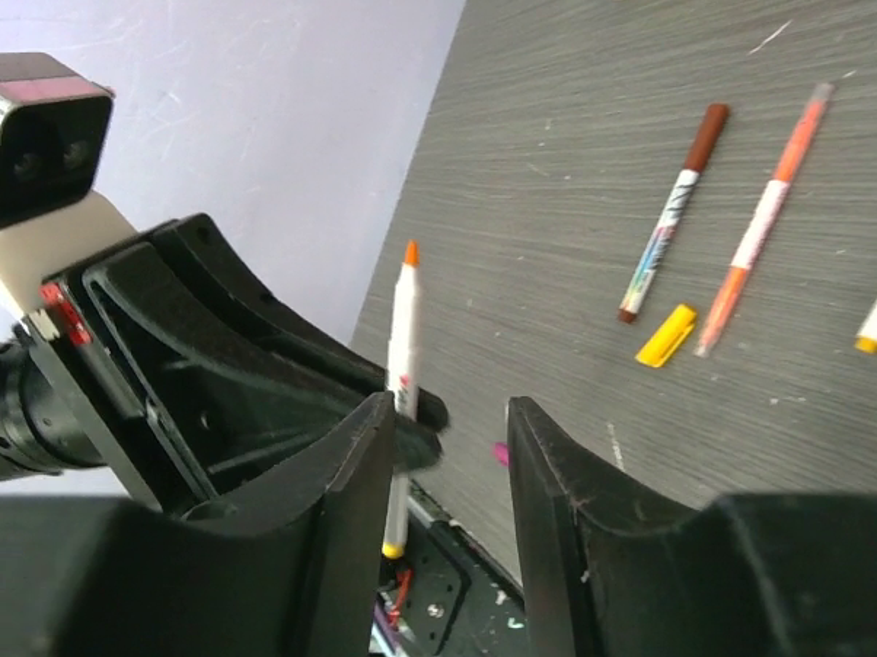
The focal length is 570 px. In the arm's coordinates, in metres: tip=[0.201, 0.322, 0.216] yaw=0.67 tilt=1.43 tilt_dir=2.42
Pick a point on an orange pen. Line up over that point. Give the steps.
Orange pen: at (775, 193)
Where the gripper would land: (808, 498)
Gap right in the image ≈ 0.029 m, ignoring height (the point only appears left of the landing spot because of the viewpoint)
Gap up in the image ≈ 0.151 m
Image right, in the arm's axes = (cos(yaw), sin(yaw)) = (cos(0.67), sin(0.67)) = (0.784, 0.621)
Image up, in the arm's axes = (-sin(yaw), cos(yaw)) = (-0.621, 0.784)
Move = gap right * image right + gap up * image up = 0.029 * (0.784, 0.621) + 0.151 * (-0.621, 0.784) = (-0.071, 0.136) m
New position = tip + move = (0.201, 0.322) + (-0.071, 0.136) = (0.130, 0.458) m
Distance to move = sqrt((-0.071)^2 + 0.136^2) = 0.153 m
Already lined up (within 0.02 m)? 0.153 >= 0.02, so no
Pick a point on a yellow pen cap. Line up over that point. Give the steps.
Yellow pen cap: at (678, 325)
Where the gripper would land: (808, 498)
Gap right in the image ≈ -0.040 m
Gap up in the image ≈ 0.103 m
Image right, in the arm's axes = (cos(yaw), sin(yaw)) = (cos(0.67), sin(0.67)) = (0.784, 0.621)
Image up, in the arm's axes = (-sin(yaw), cos(yaw)) = (-0.621, 0.784)
Move = gap right * image right + gap up * image up = -0.040 * (0.784, 0.621) + 0.103 * (-0.621, 0.784) = (-0.095, 0.056) m
New position = tip + move = (0.201, 0.322) + (-0.095, 0.056) = (0.106, 0.378) m
Distance to move = sqrt((-0.095)^2 + 0.056^2) = 0.110 m
Already lined up (within 0.02 m)? 0.110 >= 0.02, so no
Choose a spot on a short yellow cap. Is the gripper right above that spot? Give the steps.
Short yellow cap: at (866, 345)
Where the gripper would land: (808, 498)
Gap right in the image ≈ 0.044 m
Gap up in the image ≈ 0.058 m
Image right, in the arm's axes = (cos(yaw), sin(yaw)) = (cos(0.67), sin(0.67)) = (0.784, 0.621)
Image up, in the arm's axes = (-sin(yaw), cos(yaw)) = (-0.621, 0.784)
Move = gap right * image right + gap up * image up = 0.044 * (0.784, 0.621) + 0.058 * (-0.621, 0.784) = (-0.002, 0.073) m
New position = tip + move = (0.201, 0.322) + (-0.002, 0.073) = (0.199, 0.395) m
Distance to move = sqrt((-0.002)^2 + 0.073^2) = 0.073 m
Lined up (within 0.02 m)? 0.073 >= 0.02, so no
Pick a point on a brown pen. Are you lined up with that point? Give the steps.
Brown pen: at (717, 114)
Where the gripper would land: (808, 498)
Gap right in the image ≈ 0.014 m, ignoring height (the point only appears left of the landing spot because of the viewpoint)
Gap up in the image ≈ 0.221 m
Image right, in the arm's axes = (cos(yaw), sin(yaw)) = (cos(0.67), sin(0.67)) = (0.784, 0.621)
Image up, in the arm's axes = (-sin(yaw), cos(yaw)) = (-0.621, 0.784)
Move = gap right * image right + gap up * image up = 0.014 * (0.784, 0.621) + 0.221 * (-0.621, 0.784) = (-0.126, 0.182) m
New position = tip + move = (0.201, 0.322) + (-0.126, 0.182) = (0.075, 0.504) m
Distance to move = sqrt((-0.126)^2 + 0.182^2) = 0.221 m
Lined up (within 0.02 m)? 0.221 >= 0.02, so no
